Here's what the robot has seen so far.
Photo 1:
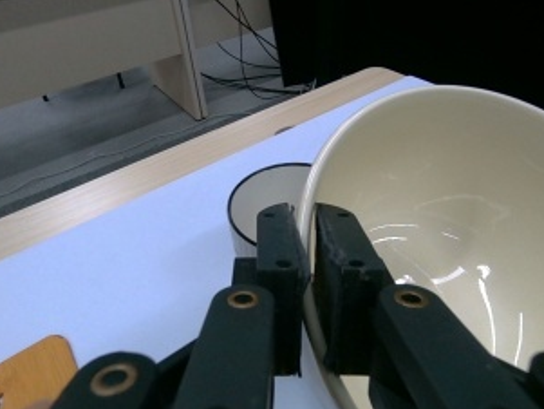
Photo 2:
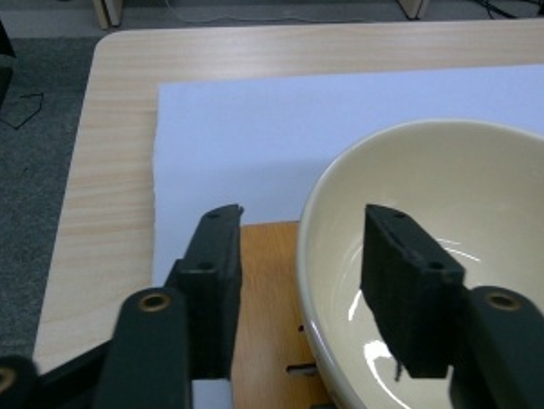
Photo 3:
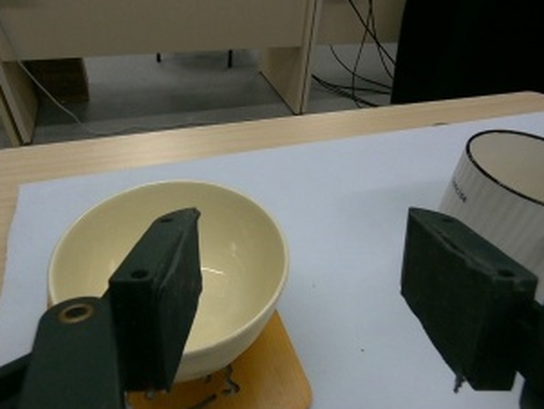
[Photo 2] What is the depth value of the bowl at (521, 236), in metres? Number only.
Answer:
0.15
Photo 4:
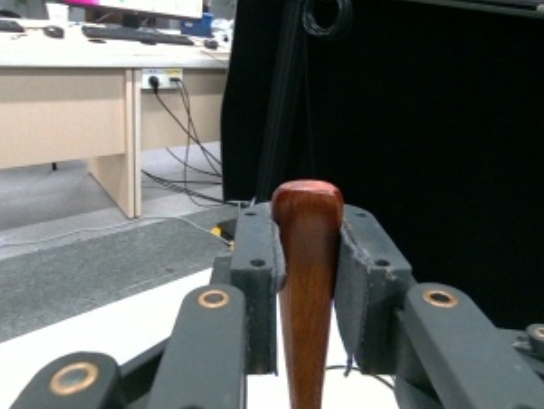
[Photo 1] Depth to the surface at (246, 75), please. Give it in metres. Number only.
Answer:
2.21
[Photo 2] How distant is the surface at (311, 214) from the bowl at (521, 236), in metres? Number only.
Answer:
0.10
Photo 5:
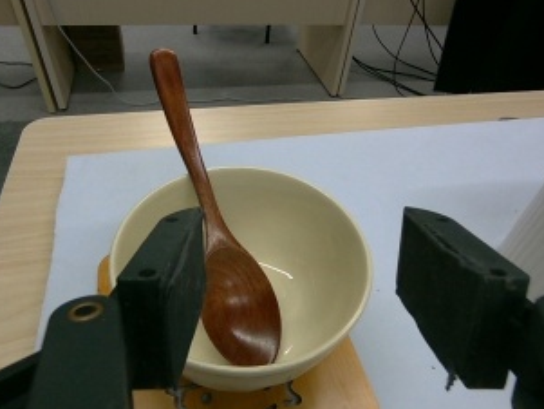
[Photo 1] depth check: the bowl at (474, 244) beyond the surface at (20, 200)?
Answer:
No.
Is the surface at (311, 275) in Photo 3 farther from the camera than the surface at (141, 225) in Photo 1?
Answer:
No.
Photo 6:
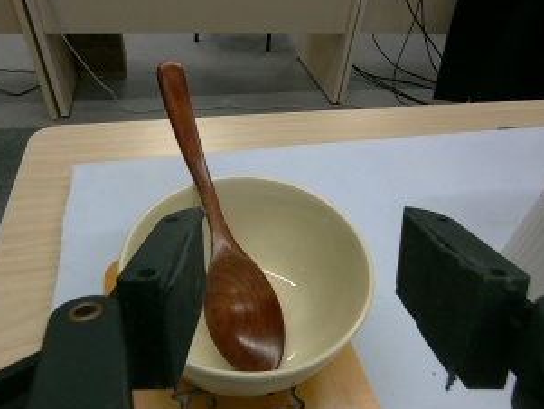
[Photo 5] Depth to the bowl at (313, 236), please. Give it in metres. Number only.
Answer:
0.23
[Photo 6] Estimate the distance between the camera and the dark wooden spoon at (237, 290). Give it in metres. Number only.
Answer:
0.21
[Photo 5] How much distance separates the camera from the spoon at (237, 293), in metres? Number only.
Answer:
0.20
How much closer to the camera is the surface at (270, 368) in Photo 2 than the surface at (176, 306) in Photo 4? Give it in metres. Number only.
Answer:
0.33
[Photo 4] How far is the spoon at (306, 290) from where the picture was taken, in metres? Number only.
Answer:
0.09
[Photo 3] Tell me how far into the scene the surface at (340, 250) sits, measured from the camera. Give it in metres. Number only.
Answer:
0.31
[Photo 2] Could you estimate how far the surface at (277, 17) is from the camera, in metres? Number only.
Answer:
1.57
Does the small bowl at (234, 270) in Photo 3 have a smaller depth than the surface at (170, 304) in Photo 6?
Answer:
No.
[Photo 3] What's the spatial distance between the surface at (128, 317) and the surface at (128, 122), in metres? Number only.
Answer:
1.82
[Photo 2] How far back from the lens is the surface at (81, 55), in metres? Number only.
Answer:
1.34
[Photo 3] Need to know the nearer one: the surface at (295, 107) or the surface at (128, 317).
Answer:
surface at (128, 317)
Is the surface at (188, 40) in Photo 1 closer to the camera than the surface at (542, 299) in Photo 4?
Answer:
No.
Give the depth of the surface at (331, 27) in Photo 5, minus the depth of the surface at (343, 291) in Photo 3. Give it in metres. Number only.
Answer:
1.47
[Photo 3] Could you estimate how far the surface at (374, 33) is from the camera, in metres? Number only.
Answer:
1.61
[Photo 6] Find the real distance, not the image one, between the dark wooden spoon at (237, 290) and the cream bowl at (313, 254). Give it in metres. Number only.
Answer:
0.05
